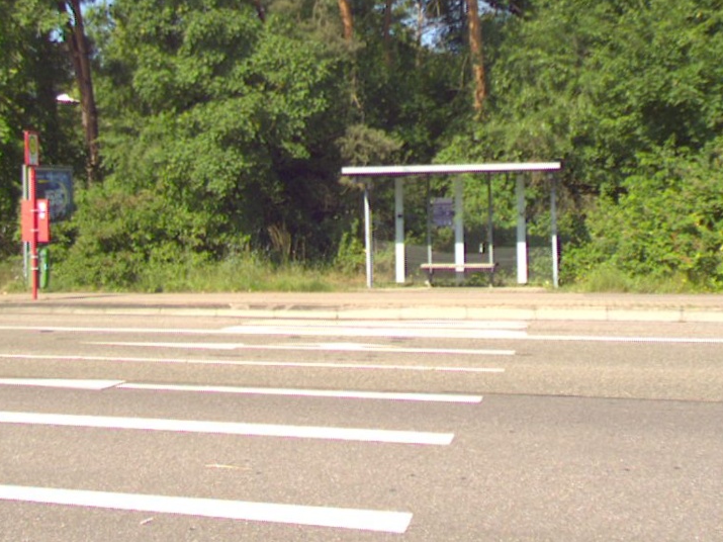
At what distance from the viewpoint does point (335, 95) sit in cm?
2257

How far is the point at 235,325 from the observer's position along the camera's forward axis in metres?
14.8

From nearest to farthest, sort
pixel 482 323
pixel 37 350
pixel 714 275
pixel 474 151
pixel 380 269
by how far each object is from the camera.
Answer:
pixel 37 350
pixel 482 323
pixel 714 275
pixel 380 269
pixel 474 151

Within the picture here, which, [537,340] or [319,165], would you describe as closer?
[537,340]

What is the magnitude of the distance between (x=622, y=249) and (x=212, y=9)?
1010cm

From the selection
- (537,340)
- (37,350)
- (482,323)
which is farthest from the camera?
(482,323)

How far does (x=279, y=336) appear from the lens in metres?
12.8

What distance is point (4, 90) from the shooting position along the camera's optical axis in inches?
1069

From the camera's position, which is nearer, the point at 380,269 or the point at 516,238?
the point at 516,238

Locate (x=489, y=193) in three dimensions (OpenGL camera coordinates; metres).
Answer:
(2.65, 1.60, -21.30)

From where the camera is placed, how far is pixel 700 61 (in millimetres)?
22331

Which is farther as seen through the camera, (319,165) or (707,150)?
(319,165)

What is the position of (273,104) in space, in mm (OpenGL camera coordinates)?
(-1908, 3495, -21531)

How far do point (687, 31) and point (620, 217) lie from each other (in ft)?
15.9

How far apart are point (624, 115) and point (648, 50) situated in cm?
228

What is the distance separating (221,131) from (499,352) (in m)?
11.3

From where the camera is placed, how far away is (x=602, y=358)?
10260mm

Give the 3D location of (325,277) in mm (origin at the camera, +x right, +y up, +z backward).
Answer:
(-837, -133, -22471)

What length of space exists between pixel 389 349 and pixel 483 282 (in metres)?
10.2

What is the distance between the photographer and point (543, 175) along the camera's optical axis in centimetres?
2390

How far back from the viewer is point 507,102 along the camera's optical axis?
2597 cm

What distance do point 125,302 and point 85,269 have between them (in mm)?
4341

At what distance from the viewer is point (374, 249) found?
26611 millimetres
